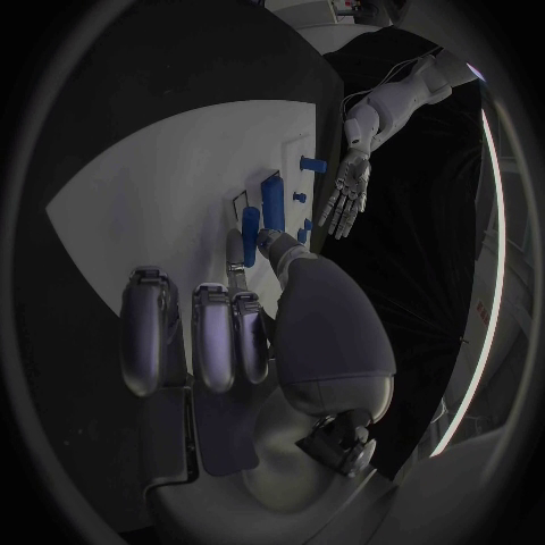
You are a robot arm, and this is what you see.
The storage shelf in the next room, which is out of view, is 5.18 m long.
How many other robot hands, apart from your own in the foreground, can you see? One
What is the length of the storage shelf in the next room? 5.18 m
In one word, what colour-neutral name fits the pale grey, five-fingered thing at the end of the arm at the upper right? Hand
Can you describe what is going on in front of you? My robotic hand is in the foreground, reaching over a pale board and pinching a blue object between thumb and finger. More blue pieces lie on or near the board, and another robot arm with an open hand rests over dark fabric on the right. The view is dim, with a bright curved strip of light along the right side.
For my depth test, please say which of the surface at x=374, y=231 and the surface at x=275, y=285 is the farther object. surface at x=374, y=231
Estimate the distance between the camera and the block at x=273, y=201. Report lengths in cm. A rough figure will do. 15
